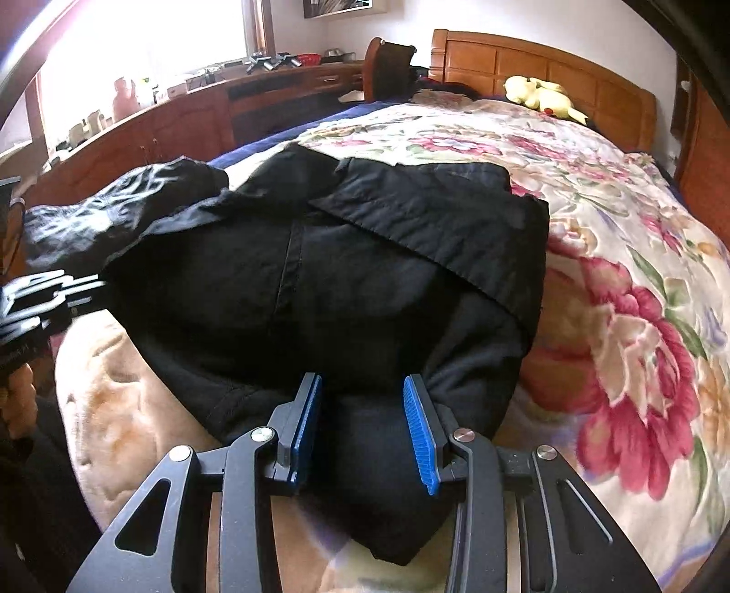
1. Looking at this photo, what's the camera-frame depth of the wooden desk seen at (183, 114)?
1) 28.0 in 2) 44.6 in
1
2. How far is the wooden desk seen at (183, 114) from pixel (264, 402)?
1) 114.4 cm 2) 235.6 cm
1
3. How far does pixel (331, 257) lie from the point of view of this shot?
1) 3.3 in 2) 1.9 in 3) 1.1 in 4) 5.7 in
4
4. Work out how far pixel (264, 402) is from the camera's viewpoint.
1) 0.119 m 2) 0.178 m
1
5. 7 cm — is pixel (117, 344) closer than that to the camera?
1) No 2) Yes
1
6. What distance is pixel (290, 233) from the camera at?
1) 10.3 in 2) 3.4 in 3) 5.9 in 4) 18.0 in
3
